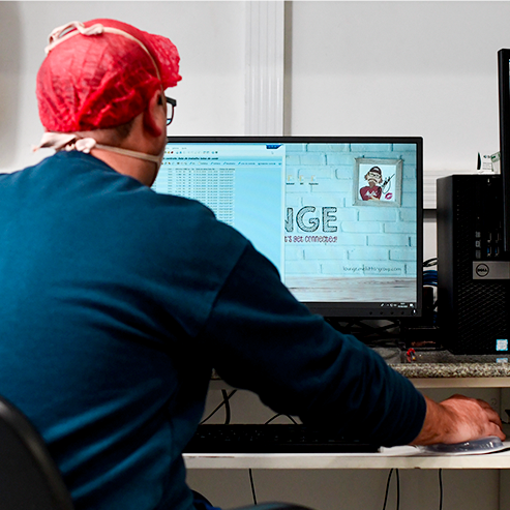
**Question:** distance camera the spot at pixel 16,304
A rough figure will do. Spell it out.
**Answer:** Ninety-one centimetres.

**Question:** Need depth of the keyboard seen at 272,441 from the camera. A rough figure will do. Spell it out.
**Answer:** One hundred forty centimetres.

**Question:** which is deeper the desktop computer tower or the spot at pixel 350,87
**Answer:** The spot at pixel 350,87.

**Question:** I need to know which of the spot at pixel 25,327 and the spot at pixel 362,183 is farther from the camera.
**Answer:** The spot at pixel 362,183.

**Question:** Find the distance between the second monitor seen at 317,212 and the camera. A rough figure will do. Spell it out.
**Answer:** One hundred sixty-three centimetres.

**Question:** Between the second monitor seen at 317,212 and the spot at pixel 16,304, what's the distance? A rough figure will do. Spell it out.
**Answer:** Seventy-eight centimetres.

